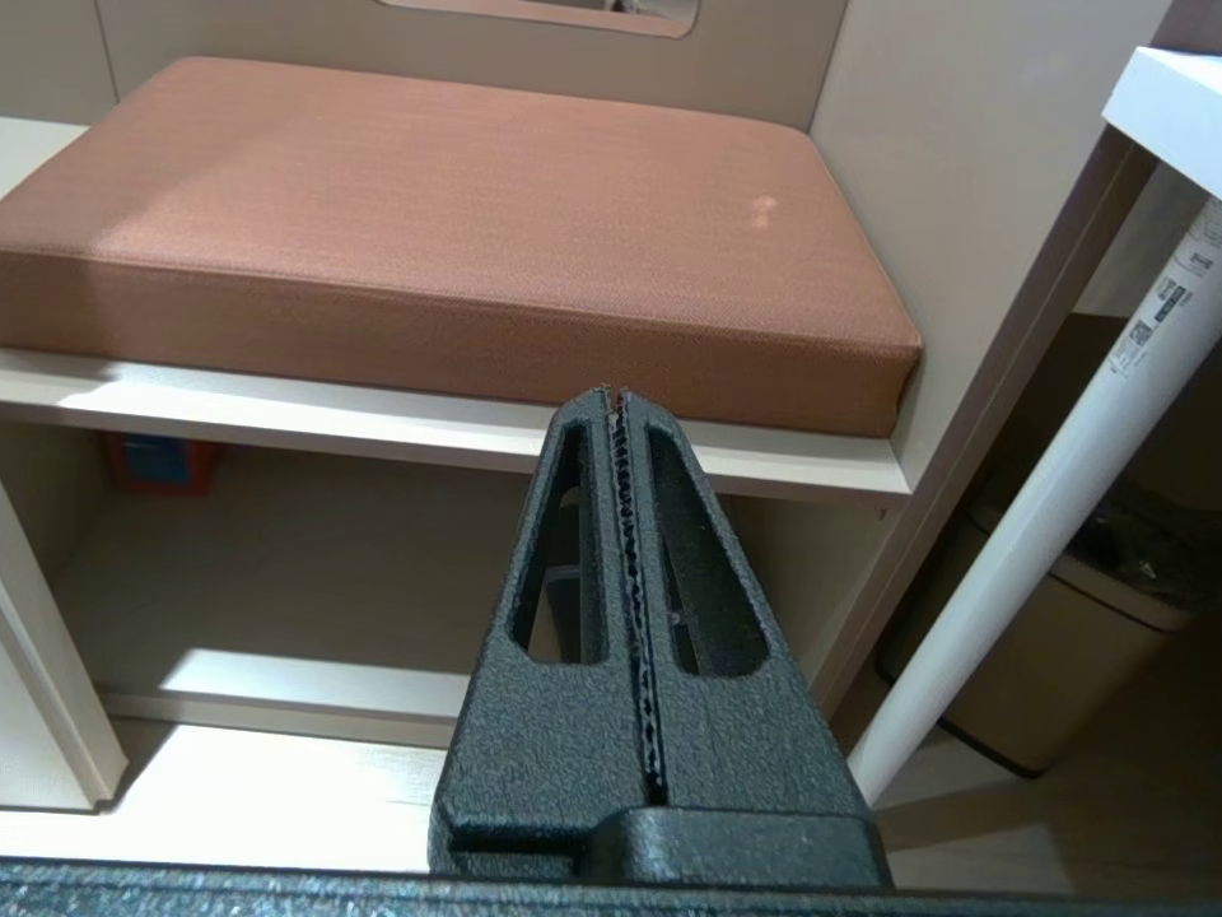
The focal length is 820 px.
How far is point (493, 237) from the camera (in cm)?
61.2
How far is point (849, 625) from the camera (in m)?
0.679
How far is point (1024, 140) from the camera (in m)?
0.482
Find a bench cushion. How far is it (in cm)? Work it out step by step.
Pixel: (439, 242)
Edge pixels: (9, 192), (891, 283)
Span in pixels = √((891 - 9)² + (283 - 192)²) = 887 px
True span ≈ 66.2 cm
Depth = focal length × true span / span in pixels = 820 × 66.2 / 887 = 61.2 cm
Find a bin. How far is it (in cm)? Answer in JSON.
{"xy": [1063, 664], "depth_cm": 76.8}
